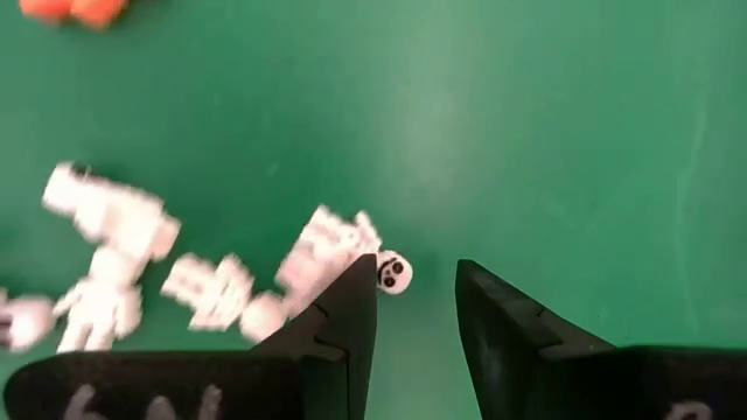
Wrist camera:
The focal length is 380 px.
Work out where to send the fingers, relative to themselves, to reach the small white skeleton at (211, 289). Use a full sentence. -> My fingers reach the small white skeleton at (211, 289) once I move 2.2 inches left, 0.1 inches down and 0.2 inches back.
